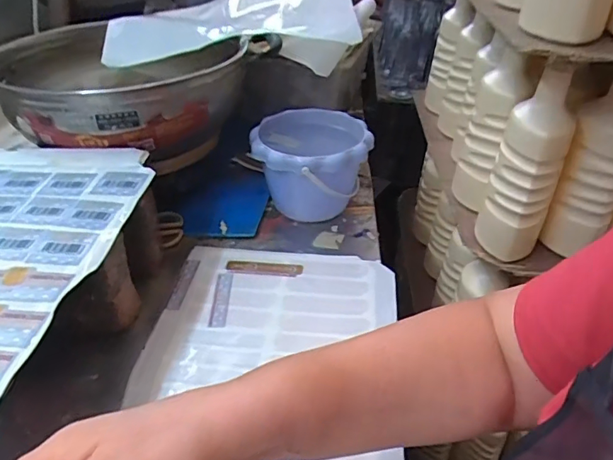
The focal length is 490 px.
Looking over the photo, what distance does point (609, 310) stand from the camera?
260 mm

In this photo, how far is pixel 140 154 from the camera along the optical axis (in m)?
0.549

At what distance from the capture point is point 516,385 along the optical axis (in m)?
0.332

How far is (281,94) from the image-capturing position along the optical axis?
3.004 ft

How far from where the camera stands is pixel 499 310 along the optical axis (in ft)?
1.106

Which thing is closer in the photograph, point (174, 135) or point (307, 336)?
point (307, 336)

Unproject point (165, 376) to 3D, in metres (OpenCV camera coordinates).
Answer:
(-0.137, 0.143, 0.474)

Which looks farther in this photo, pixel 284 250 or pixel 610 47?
pixel 284 250

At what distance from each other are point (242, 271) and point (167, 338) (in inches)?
4.93

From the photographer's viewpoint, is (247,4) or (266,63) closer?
(266,63)

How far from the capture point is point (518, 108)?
536 mm

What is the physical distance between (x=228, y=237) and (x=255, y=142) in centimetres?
13.1

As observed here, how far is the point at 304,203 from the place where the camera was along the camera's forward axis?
0.653m

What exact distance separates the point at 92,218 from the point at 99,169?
0.088m

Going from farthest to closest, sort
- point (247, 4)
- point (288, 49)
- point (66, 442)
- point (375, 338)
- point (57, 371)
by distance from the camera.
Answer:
point (247, 4) → point (288, 49) → point (57, 371) → point (375, 338) → point (66, 442)

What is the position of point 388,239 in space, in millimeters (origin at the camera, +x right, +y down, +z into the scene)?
(203, 23, 1208)

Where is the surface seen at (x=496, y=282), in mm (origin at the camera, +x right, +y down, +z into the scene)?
(272, 76, 699)

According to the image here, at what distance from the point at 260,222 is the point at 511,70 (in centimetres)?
37.6

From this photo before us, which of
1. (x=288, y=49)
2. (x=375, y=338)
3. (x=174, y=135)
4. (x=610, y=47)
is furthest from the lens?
(x=288, y=49)

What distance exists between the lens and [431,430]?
0.322m

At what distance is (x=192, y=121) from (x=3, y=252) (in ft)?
0.867

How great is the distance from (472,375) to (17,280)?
35.5 cm

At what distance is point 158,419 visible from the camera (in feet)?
0.769
